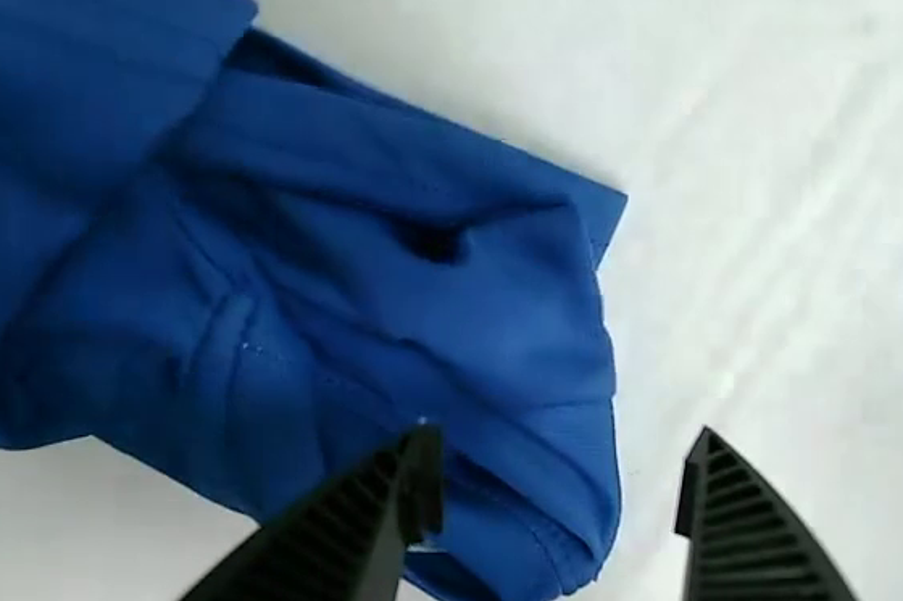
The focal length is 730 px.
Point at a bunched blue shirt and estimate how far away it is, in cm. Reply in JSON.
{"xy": [332, 282], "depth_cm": 14.8}
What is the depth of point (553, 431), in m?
0.16
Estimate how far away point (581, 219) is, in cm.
15.1
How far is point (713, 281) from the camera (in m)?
0.17
